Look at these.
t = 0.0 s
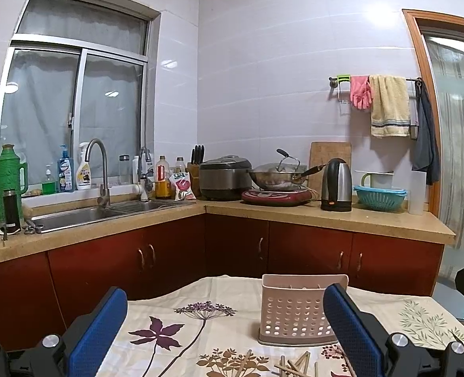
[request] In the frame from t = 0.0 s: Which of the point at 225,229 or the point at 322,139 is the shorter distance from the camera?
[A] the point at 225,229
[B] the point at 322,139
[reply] A
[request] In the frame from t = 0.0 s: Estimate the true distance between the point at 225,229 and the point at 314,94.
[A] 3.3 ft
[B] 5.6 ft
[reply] A
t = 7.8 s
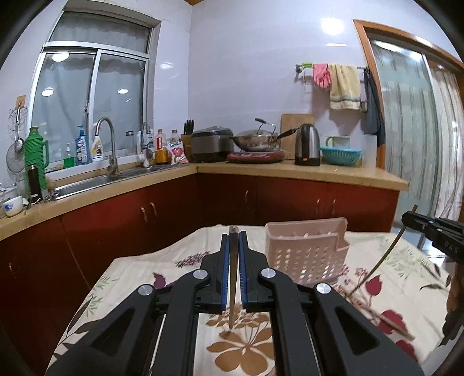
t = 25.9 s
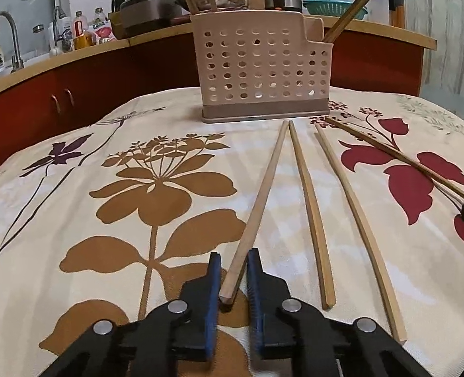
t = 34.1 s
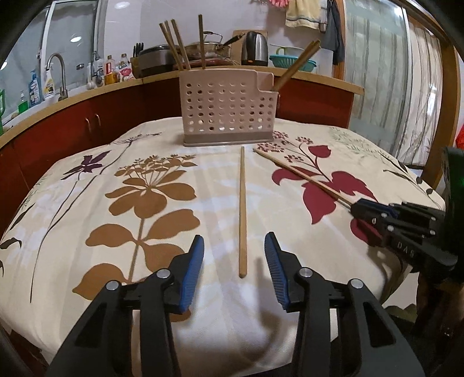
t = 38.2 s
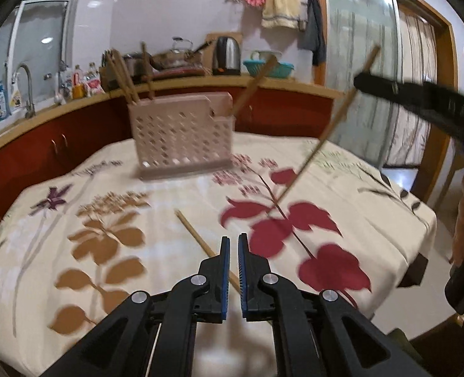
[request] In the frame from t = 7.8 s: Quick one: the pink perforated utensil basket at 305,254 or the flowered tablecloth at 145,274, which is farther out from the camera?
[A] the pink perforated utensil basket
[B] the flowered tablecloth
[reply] B
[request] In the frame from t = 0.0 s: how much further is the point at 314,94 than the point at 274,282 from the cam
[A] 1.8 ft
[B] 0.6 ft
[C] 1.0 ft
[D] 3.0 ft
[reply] D
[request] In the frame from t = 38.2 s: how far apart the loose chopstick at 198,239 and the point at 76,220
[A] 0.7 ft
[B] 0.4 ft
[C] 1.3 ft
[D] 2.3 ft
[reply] A
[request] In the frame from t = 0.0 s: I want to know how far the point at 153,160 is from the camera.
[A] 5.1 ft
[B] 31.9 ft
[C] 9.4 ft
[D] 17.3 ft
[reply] A
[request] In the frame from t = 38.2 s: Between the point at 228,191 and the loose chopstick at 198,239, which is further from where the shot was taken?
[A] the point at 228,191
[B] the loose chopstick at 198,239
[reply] A
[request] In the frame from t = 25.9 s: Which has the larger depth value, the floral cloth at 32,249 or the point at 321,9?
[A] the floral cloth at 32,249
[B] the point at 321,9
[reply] B
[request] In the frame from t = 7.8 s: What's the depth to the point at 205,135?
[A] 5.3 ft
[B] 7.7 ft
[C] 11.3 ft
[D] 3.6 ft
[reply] D
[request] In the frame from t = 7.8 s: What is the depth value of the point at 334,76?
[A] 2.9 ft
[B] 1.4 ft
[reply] A
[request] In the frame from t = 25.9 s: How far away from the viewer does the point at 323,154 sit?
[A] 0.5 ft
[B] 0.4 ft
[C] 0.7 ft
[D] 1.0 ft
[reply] C
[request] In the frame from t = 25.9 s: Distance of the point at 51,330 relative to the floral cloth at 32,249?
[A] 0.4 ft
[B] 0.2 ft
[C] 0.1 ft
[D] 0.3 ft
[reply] D
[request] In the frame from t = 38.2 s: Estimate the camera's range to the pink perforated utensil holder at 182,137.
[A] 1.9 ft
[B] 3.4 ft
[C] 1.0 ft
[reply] C
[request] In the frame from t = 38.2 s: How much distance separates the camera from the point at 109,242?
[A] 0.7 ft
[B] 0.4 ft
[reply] A
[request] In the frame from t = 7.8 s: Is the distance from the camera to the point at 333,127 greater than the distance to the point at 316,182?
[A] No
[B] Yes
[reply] B
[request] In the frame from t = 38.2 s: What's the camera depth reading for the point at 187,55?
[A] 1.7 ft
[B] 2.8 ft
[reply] B
